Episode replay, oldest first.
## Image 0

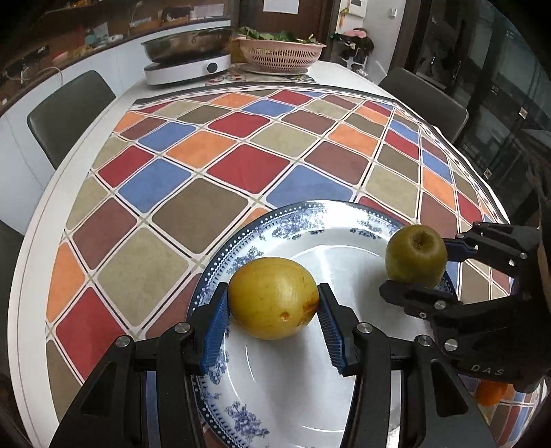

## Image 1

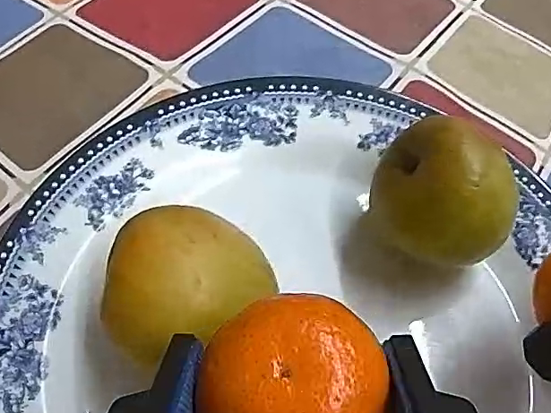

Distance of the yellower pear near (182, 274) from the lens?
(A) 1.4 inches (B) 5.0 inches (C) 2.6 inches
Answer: (B) 5.0 inches
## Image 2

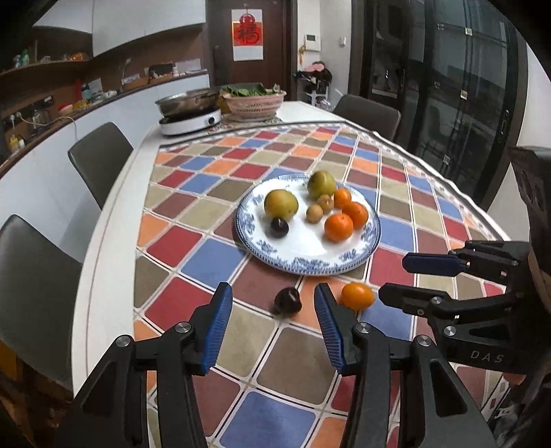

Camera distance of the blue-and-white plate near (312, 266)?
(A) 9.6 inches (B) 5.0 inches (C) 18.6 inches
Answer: (A) 9.6 inches
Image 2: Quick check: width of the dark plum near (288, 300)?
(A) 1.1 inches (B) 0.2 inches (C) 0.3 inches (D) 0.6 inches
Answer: (A) 1.1 inches
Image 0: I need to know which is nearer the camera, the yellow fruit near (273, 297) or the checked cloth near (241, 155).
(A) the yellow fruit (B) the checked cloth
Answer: (A) the yellow fruit
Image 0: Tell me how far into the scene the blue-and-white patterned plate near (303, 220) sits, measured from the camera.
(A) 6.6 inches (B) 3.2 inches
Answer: (A) 6.6 inches
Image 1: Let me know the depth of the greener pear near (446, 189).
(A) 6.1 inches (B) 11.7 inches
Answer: (A) 6.1 inches
